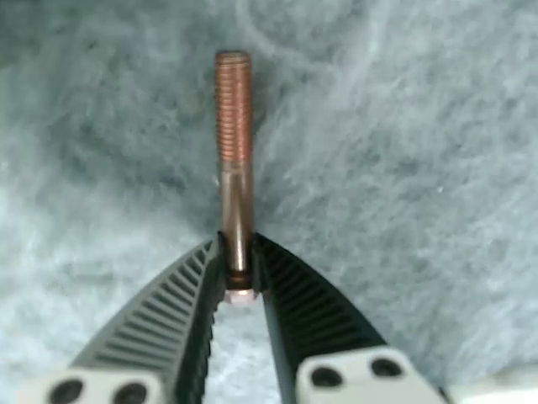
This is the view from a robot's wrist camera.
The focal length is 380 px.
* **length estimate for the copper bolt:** 3 inches
